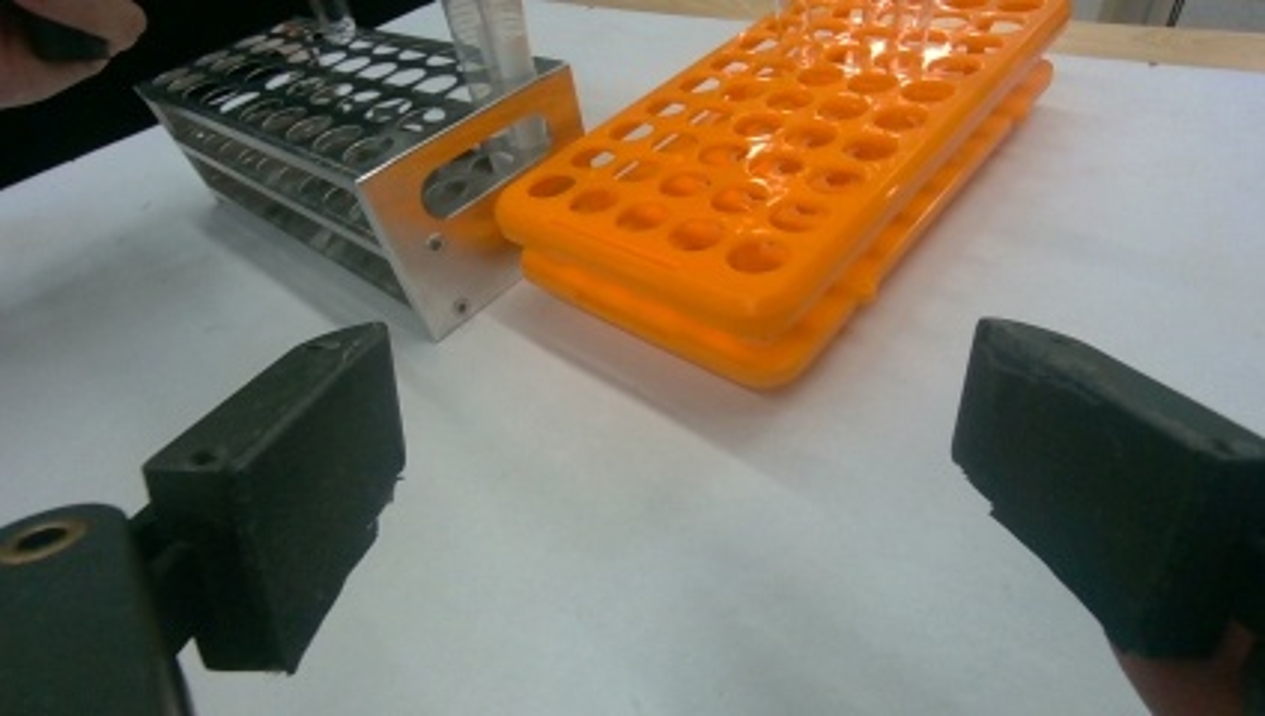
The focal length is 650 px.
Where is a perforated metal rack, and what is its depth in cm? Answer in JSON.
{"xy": [335, 135], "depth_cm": 24.7}
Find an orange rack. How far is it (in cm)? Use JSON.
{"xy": [717, 222], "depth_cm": 20.4}
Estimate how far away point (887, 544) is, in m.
0.170
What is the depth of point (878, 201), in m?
0.200
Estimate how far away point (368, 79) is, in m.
0.282
